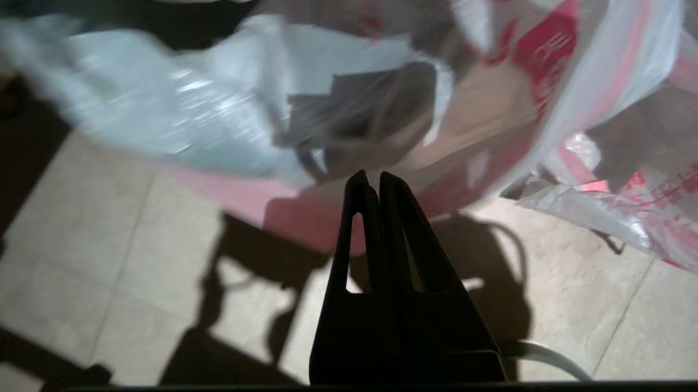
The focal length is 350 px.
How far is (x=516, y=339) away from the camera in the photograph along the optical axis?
426 millimetres

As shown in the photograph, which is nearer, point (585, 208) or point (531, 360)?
point (585, 208)

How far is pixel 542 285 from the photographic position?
418 millimetres

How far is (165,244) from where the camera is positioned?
448 millimetres

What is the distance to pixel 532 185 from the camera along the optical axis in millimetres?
350

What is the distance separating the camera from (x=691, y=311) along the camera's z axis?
1.343 ft

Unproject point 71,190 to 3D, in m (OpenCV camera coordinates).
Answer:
(-0.362, -0.011, 0.452)

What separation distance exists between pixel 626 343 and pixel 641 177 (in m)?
0.223

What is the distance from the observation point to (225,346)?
1.492 ft

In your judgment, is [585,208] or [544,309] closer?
[585,208]

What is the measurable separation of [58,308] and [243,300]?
0.252 m

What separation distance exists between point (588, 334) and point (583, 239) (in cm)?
11.9

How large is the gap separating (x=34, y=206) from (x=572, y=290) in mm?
693

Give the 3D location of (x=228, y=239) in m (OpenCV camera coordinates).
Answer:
(-0.153, 0.052, 0.441)

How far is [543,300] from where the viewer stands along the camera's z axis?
0.420 metres

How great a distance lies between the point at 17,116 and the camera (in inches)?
17.40

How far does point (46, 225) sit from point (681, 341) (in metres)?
0.813

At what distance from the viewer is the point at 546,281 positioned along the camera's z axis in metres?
0.417

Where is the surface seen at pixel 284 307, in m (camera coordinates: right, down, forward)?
(-0.082, 0.139, 0.444)

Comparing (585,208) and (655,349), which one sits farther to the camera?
(655,349)

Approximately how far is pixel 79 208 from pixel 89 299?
12.3 cm
